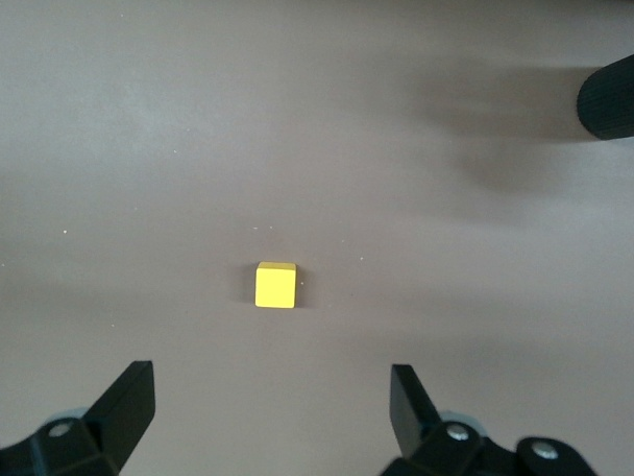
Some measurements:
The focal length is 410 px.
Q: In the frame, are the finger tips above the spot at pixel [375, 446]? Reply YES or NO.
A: YES
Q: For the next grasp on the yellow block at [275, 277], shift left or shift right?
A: Left!
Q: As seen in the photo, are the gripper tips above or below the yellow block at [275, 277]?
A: Below
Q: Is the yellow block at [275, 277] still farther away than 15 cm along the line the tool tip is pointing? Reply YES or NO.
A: YES
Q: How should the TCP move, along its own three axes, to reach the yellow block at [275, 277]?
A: 2.0 cm left, then 4.4 cm down, then 34.5 cm forward
